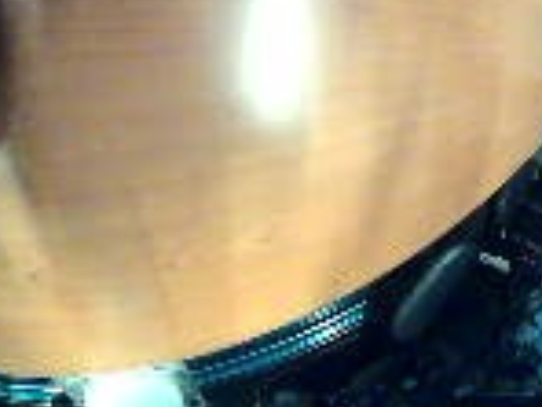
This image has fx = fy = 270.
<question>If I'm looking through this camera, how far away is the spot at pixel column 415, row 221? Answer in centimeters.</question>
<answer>24.8 centimeters</answer>
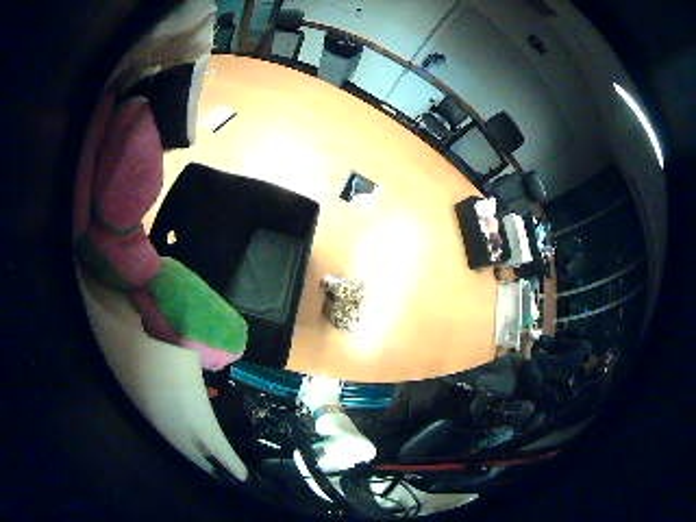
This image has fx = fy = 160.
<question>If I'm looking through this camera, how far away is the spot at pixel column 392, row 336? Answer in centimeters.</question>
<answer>50.7 centimeters</answer>
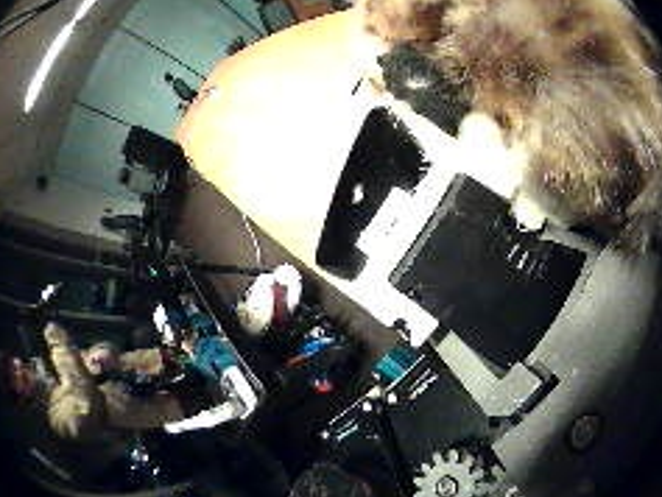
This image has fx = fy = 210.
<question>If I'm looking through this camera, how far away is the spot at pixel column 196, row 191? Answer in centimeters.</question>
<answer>299.0 centimeters</answer>
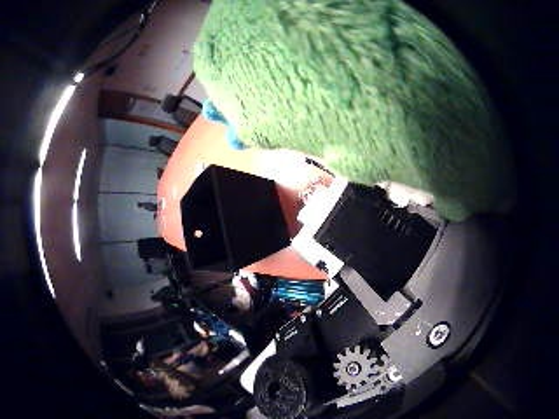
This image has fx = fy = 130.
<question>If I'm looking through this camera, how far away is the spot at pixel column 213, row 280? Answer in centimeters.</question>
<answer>227.5 centimeters</answer>
